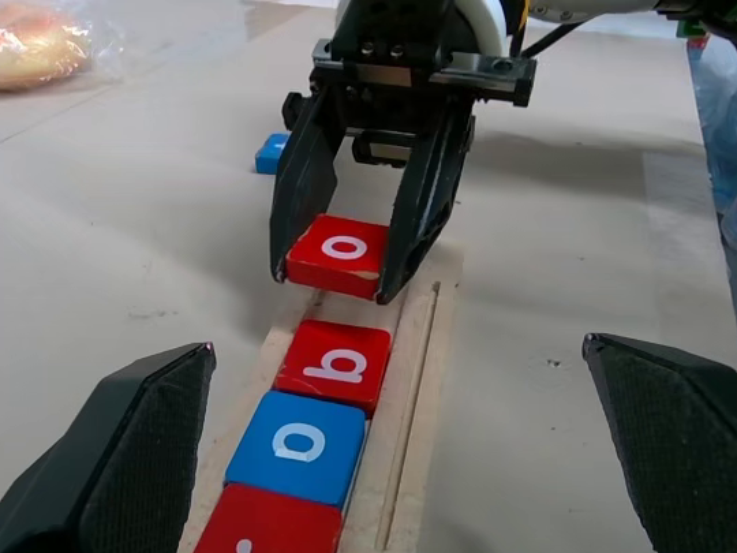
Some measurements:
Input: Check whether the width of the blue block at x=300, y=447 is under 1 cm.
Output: No.
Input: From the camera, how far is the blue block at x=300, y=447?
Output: Approximately 12.7 cm.
